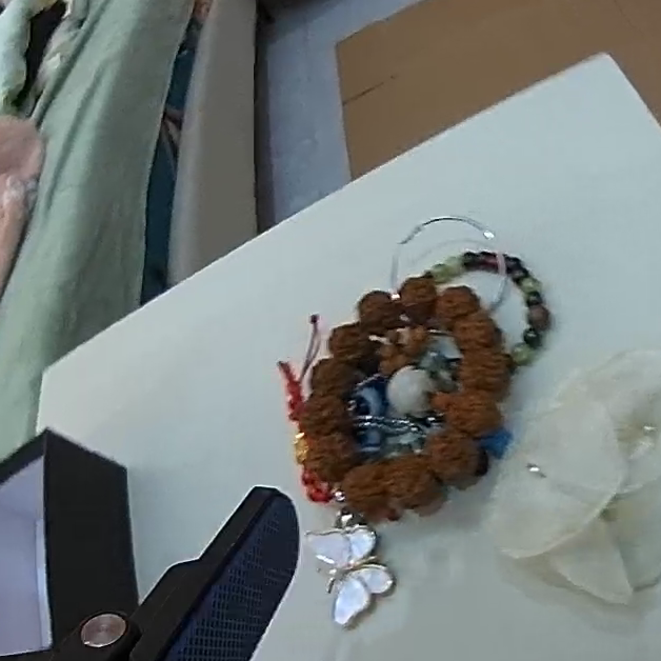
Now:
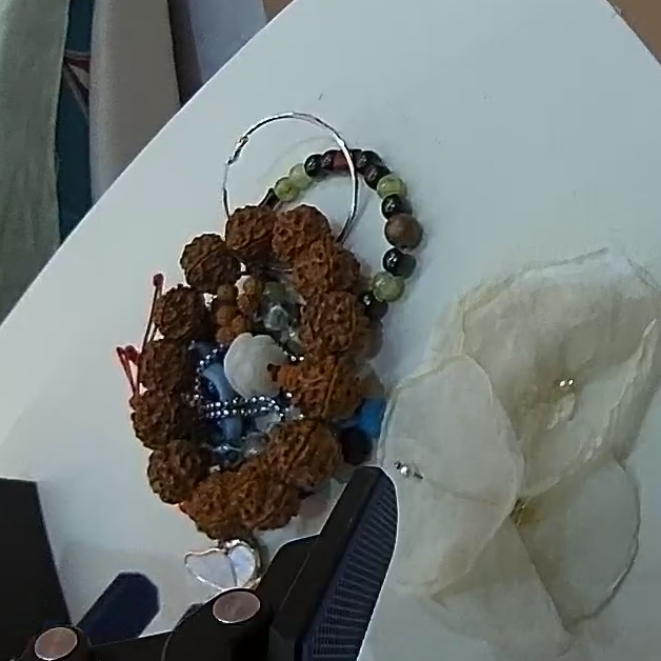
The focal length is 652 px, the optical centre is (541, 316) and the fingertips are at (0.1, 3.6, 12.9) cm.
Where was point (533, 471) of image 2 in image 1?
[620, 483]
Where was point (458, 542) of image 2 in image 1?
[564, 522]
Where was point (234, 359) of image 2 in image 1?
[401, 381]
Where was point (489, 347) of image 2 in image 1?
[603, 397]
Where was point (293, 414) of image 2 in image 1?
[446, 426]
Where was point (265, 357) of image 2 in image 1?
[424, 385]
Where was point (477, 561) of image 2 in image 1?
[581, 531]
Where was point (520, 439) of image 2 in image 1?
[623, 458]
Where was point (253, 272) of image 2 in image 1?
[417, 324]
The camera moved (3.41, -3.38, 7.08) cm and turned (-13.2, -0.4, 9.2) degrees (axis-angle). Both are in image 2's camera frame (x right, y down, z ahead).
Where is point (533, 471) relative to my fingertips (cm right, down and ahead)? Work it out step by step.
Same point in image 1: (620, 483)
Lens distortion: small
Without the rotation = (620, 483) rotated by (13.2, 0.4, -9.2) degrees = (635, 315)
Parallax in y = 315 - 471 = -156 px
Pixels from centre = 315 - 316 = -1 px
Depth = (focal length × move down - pixels from centre × move ahead) / parallax = (652 × (-3.38) - (-1) × 7.08) / (-156) = (-2203.76 - (-7.08)) / (-156) = -2196.68 / (-156) = 14.1 cm
Right of the camera = (x - centre x) × depth / focal length = (533 - 541) × 14.1 / 652 = -0.2 cm
Down from the camera = (y - centre y) × depth / focal length = (471 - 316) × 14.1 / 652 = 3.4 cm
Offset = (right, down, depth) - fingertips = (-0.2, 3.4, 14.1) - (0.1, 3.6, 12.9) = (-0.3, -0.2, 1.2) cm
Between the fingers? maybe
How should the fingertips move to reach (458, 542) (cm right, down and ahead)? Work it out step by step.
Same point in image 1: (564, 522)
Lens distortion: small
Without the rotation = (564, 522) rotated by (13.2, 0.4, -9.2) degrees = (587, 360)
Parallax in y = 360 - 542 = -182 px
Pixels from centre = 360 - 316 = 44 px
Depth = (focal length × move down - pixels from centre × move ahead) / parallax = (652 × (-3.38) - 44 × 7.08) / (-182) = (-2203.76 - 311.52) / (-182) = -2515.28 / (-182) = 13.8 cm
Right of the camera ≈ -1.8 cm
Down from the camera ≈ 5.0 cm
Offset = (right, down, depth) - fingertips = (-1.8, 5.0, 13.8) - (0.1, 3.6, 12.9) = (-1.9, 1.4, 0.9) cm
Between the fingers? maybe
